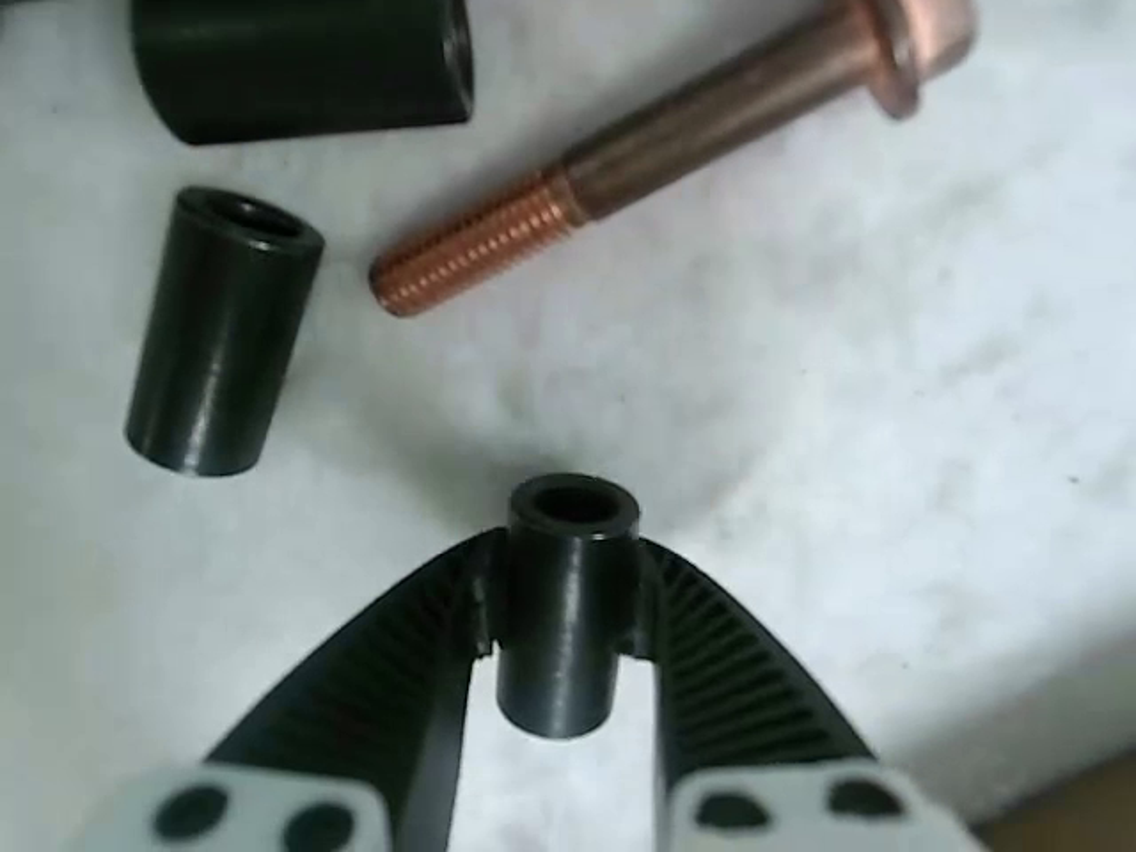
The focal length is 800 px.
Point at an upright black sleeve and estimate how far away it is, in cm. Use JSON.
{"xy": [568, 622], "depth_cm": 11.5}
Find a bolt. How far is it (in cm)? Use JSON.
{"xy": [693, 149], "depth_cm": 10.3}
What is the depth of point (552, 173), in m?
0.11
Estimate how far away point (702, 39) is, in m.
0.10
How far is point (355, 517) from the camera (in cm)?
13.3
